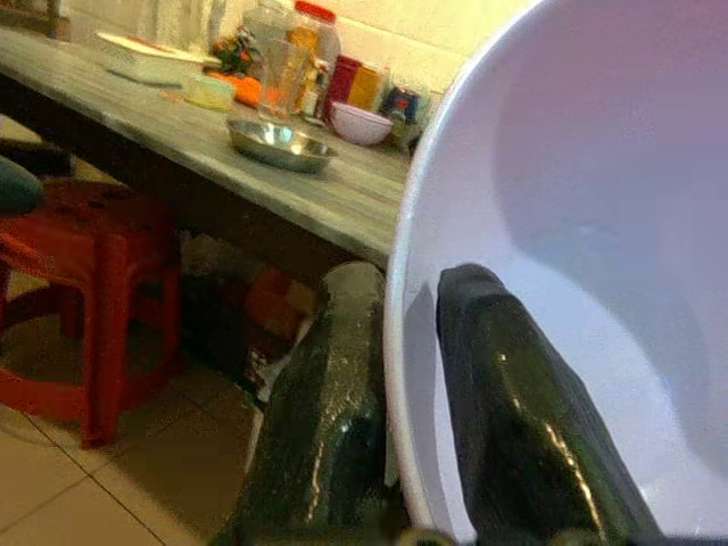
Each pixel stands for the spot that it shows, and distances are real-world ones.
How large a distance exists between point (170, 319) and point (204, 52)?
804 mm

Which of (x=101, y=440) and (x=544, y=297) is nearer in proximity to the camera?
(x=544, y=297)

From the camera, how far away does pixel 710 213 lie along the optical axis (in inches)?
4.47

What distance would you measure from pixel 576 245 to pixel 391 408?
0.08 m

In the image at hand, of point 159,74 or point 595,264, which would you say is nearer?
point 595,264

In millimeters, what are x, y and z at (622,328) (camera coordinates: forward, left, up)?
(123, -70, -16)

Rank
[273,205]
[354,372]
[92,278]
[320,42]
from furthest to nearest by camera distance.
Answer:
[320,42]
[92,278]
[273,205]
[354,372]

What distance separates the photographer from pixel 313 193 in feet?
1.81

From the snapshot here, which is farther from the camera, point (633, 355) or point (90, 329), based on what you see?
point (90, 329)

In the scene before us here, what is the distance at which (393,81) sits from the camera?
1116 millimetres

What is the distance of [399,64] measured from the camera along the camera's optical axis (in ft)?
3.81

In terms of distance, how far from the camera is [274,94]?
34.83 inches

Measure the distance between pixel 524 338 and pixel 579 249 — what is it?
0.215 feet

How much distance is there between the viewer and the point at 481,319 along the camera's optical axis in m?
0.07

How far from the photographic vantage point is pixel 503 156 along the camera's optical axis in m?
0.10

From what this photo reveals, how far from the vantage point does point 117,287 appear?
34.89 inches

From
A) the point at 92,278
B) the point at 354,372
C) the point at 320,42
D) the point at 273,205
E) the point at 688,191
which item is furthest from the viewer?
the point at 320,42

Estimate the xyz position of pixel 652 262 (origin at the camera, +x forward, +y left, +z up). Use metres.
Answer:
(0.120, -0.076, 0.001)

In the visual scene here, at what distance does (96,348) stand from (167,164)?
1.755 feet

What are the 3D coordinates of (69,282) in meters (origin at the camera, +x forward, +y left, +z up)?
(0.871, 0.551, -0.028)

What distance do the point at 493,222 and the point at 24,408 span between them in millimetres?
1175

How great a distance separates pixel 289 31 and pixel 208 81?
406mm

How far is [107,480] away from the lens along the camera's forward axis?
0.93m
